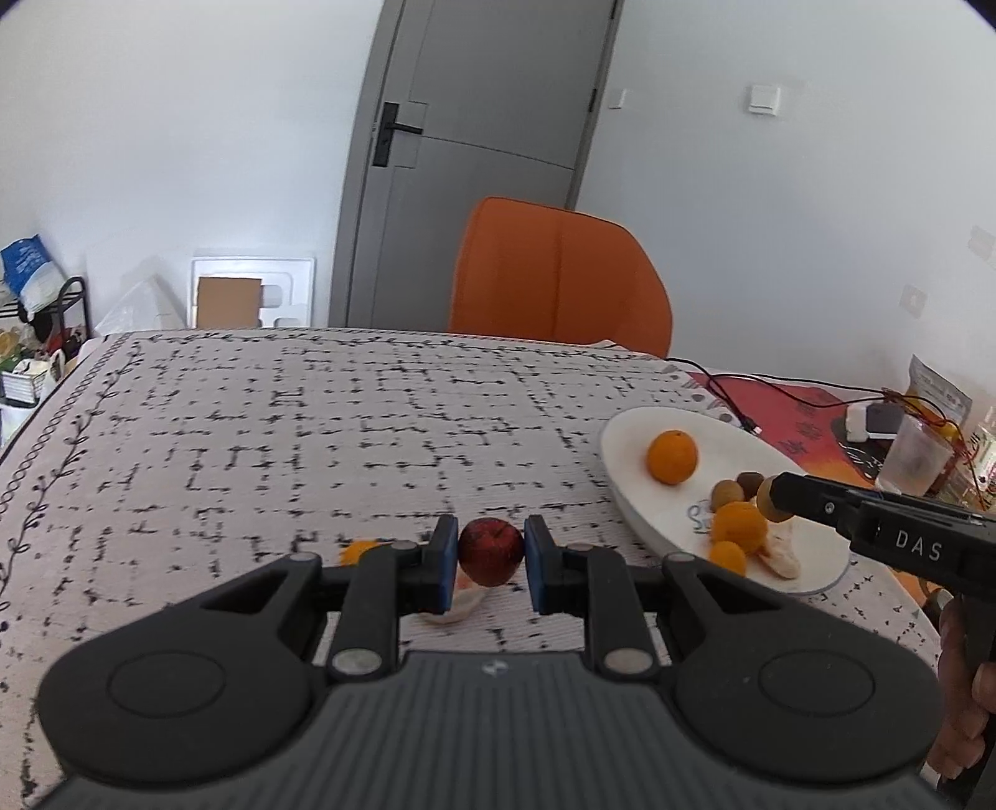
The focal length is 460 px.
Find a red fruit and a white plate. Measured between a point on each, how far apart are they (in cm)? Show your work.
Red fruit: pixel (492, 546), depth ≈ 12.8 cm
White plate: pixel (634, 428), depth ≈ 34.2 cm
Offset across the image ≈ 11.1 cm
Depth offset = 34.2 − 12.8 = 21.4 cm
Distance = √(offset across the image² + depth offset²) = √(11.1² + 21.4²) = 24.1 cm
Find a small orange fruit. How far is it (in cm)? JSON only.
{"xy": [672, 457], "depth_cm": 31.9}
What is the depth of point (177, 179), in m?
1.151
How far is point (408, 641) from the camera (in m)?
0.187
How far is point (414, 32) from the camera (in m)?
1.152
